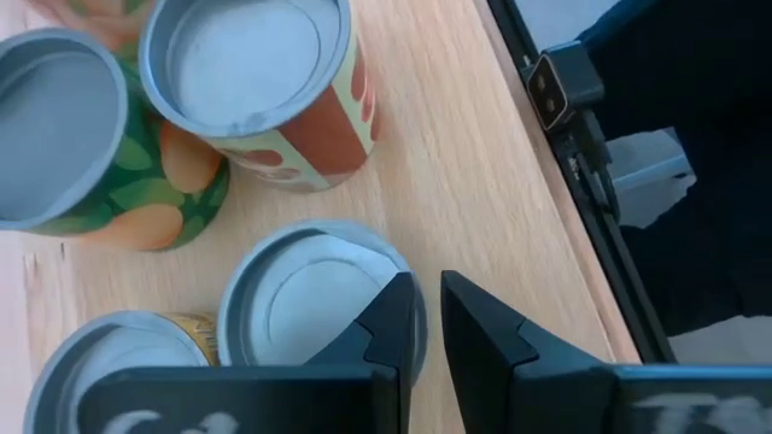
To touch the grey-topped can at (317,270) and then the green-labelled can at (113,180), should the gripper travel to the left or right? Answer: left
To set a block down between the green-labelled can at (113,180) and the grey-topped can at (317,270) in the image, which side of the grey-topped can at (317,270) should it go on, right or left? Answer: left
